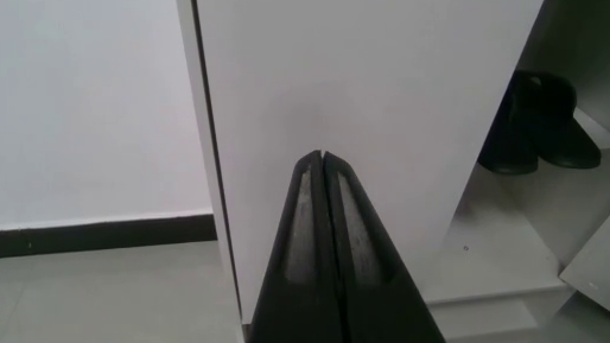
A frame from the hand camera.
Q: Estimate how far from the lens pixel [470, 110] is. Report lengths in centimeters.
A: 30 centimeters
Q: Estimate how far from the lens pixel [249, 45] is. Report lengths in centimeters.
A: 23 centimeters
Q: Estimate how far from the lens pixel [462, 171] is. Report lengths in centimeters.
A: 34 centimeters
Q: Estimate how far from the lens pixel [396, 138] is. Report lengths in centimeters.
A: 30 centimeters
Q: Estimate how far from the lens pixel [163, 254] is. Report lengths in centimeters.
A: 68 centimeters
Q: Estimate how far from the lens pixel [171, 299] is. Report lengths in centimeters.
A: 61 centimeters
